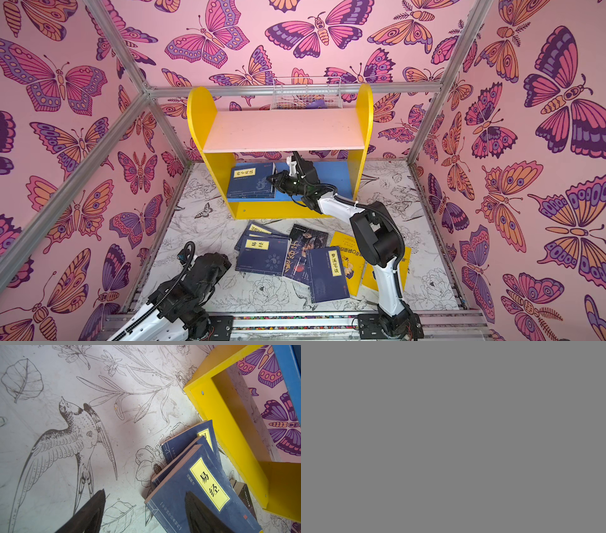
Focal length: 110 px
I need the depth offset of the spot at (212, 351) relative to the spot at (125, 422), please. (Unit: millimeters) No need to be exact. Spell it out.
One hundred forty millimetres.
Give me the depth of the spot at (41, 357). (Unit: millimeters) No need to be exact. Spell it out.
One hundred twenty-nine millimetres.
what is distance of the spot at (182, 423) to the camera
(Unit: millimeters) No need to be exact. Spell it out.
Two hundred thirty-three millimetres.
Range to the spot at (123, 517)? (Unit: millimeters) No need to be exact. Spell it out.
One hundred fifty-three millimetres.
